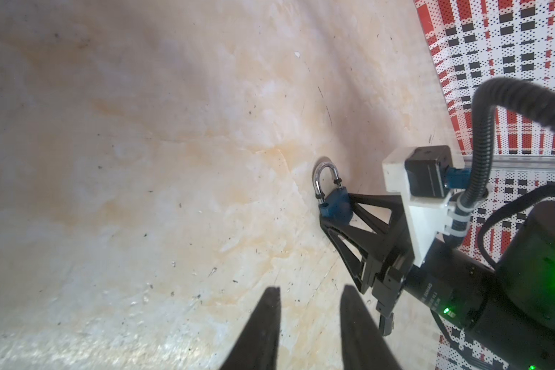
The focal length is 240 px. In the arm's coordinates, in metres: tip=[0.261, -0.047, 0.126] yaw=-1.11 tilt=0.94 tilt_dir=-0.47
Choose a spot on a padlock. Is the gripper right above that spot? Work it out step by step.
Padlock: at (334, 204)
Going straight down, the gripper lands at: (184, 244)
Offset right in the image ≈ 0.158 m
Offset up in the image ≈ 0.013 m
Image right, in the arm's axes = (cos(yaw), sin(yaw)) = (cos(-1.11), sin(-1.11)) = (0.445, -0.896)
Image up, in the arm's axes = (-sin(yaw), cos(yaw)) = (0.896, 0.445)
Move = offset right × image right + offset up × image up = 0.158 × (0.445, -0.896) + 0.013 × (0.896, 0.445) = (0.082, -0.136) m
New position = tip + move = (0.261, -0.047) + (0.082, -0.136) = (0.343, -0.183) m
Distance to move = √(0.082² + (-0.136)²) = 0.159 m
Lined up (within 0.02 m)? 0.159 ≥ 0.02, so no
